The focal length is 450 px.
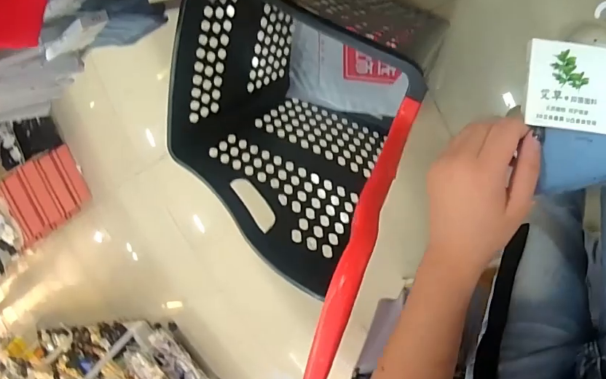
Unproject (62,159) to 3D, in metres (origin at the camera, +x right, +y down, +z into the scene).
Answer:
(-1.201, -0.120, 1.971)

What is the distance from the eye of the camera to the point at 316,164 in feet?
3.04

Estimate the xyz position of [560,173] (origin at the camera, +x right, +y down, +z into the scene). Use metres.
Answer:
(0.176, -0.010, 0.274)

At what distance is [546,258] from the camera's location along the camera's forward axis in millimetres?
554

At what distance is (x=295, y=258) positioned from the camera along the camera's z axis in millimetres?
722

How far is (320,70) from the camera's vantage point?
1112mm

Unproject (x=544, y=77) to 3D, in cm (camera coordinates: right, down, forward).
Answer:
(15.6, -7.4, 25.8)

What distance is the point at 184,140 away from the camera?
864mm

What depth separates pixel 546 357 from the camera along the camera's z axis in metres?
0.41

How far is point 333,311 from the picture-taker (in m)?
0.34

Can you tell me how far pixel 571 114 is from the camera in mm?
249

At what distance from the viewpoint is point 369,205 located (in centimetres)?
37.0
